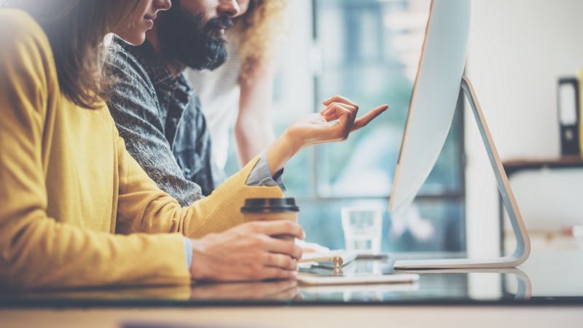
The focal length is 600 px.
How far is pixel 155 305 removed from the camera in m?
0.60

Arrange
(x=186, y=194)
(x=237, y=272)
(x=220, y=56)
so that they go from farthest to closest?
(x=220, y=56) > (x=186, y=194) > (x=237, y=272)

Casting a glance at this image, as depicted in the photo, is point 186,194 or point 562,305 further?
point 186,194

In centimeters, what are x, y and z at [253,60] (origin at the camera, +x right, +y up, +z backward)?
(-18, 48, -280)

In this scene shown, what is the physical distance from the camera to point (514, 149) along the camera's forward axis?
3.24 metres

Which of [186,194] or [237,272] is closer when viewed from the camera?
[237,272]

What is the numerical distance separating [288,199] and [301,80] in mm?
3074

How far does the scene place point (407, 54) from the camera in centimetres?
407

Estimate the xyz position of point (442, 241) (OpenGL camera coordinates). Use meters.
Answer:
(0.96, -0.49, -3.84)

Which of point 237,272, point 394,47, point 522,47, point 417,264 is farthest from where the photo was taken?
point 394,47

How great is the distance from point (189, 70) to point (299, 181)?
1.72 metres

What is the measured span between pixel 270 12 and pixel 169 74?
1.18 m

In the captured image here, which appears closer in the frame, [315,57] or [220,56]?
[220,56]

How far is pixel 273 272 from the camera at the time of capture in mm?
800

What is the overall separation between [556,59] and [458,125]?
65 centimetres

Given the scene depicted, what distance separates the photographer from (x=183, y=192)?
52.7 inches

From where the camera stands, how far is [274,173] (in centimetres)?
112

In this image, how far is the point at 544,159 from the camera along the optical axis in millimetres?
3010

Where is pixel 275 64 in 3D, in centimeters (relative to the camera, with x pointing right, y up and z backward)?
(-9, 59, -355)

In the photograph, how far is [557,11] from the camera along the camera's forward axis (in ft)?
10.7

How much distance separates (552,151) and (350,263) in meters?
2.43

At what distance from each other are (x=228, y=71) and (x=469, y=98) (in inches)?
68.5

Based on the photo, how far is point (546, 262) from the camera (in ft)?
3.60
